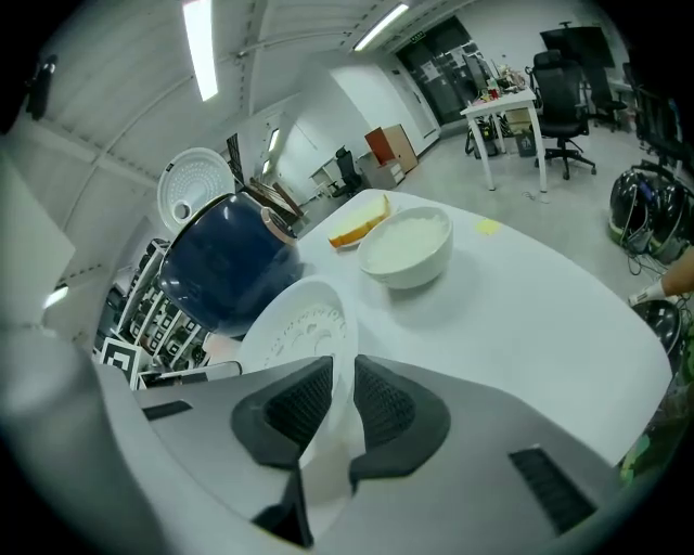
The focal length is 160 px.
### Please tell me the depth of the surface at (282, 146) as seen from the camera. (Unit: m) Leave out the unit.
3.99

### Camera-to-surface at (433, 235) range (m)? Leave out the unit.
0.14

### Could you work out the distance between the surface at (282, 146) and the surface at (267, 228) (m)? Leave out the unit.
5.54

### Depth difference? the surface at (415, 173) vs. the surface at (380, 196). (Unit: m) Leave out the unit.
2.12

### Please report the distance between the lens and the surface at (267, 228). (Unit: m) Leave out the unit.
0.27

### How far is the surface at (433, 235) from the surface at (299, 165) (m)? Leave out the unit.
5.42

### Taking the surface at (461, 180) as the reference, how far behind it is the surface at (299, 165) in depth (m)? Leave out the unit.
2.73

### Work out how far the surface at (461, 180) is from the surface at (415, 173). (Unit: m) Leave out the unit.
1.10

